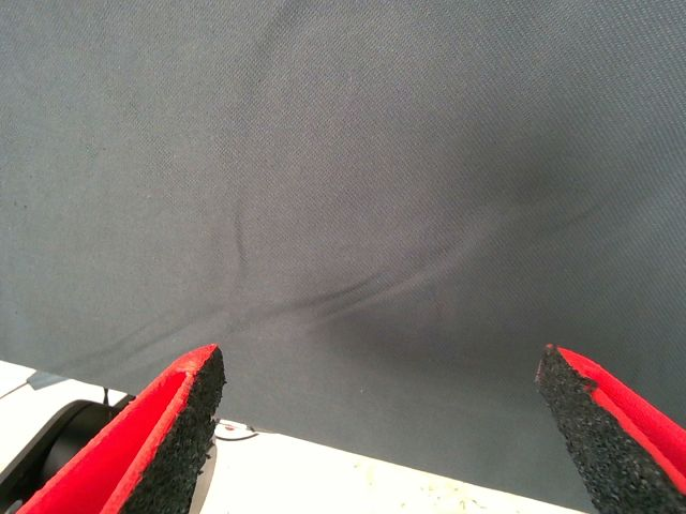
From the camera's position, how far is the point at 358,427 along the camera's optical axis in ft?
0.61

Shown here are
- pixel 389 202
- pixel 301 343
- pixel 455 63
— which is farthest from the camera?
pixel 301 343

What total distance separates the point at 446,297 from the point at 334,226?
4.9 cm

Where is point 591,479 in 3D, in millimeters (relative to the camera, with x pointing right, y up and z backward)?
(46, -40, -76)

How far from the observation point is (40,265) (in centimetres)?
16.9

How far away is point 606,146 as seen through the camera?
12.5cm

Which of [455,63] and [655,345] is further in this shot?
[655,345]

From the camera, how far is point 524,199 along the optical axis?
0.14m

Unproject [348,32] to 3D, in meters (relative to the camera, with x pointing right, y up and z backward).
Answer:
(0.001, 0.069, -0.121)

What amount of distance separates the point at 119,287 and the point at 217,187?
0.06 metres

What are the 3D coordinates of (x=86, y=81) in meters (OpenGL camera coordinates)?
(-0.086, 0.061, -0.136)

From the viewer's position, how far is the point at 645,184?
0.423 feet

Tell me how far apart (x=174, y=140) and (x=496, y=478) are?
0.20m

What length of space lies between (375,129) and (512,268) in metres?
0.07

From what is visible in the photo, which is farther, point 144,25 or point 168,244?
point 168,244

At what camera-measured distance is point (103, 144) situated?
144 mm

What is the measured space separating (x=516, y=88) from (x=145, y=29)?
0.12 m

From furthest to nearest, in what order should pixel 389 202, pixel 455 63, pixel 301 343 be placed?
pixel 301 343 → pixel 389 202 → pixel 455 63

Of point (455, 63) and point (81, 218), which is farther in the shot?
point (81, 218)

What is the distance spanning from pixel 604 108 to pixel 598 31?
0.02 metres

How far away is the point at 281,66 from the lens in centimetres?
12.7

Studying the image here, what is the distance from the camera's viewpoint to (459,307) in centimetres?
15.5

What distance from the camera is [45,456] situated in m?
0.42
